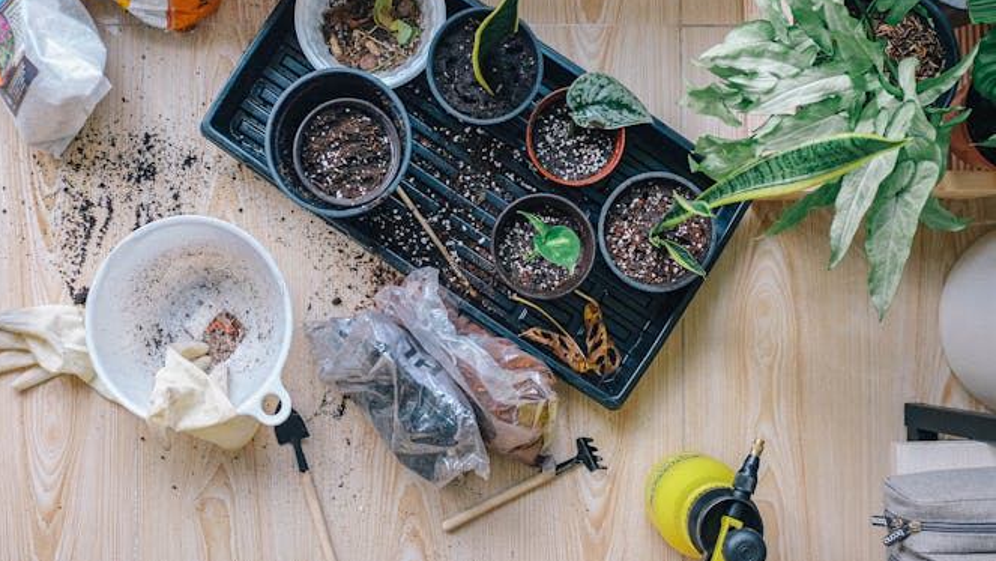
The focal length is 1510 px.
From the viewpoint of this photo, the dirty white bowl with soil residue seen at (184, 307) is 1.62 metres away.
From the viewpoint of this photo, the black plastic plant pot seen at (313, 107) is 1.56 metres away.
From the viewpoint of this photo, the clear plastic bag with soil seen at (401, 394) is 1.54 metres away.
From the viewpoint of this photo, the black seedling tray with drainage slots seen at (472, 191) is 1.58 metres away.
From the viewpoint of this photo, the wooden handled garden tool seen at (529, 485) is 1.59 metres away.
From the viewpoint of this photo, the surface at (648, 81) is 1.63 metres away.
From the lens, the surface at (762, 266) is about 1.62 metres away.
